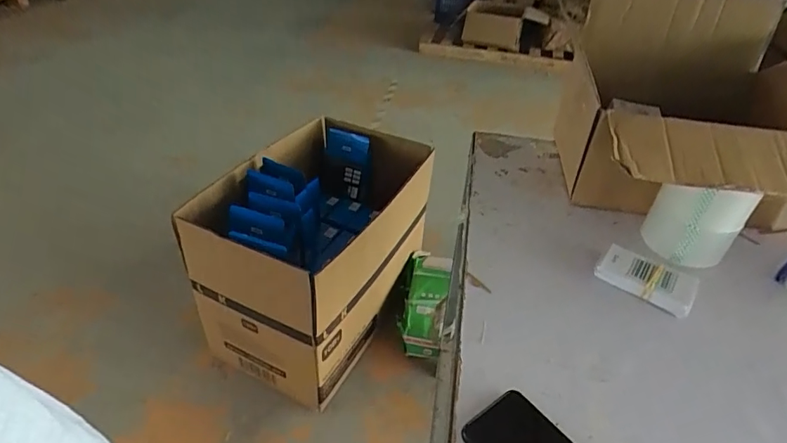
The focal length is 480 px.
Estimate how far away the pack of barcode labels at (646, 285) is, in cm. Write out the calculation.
Edge pixels: (598, 261), (694, 300)
Real size ~ 13.3 cm
Size in pixels = sqrt((694 - 598)**2 + (300 - 261)**2) = 104 px
Distance = focal length * real size / size in pixels = 480 * 13.3 / 104 = 61.4 cm
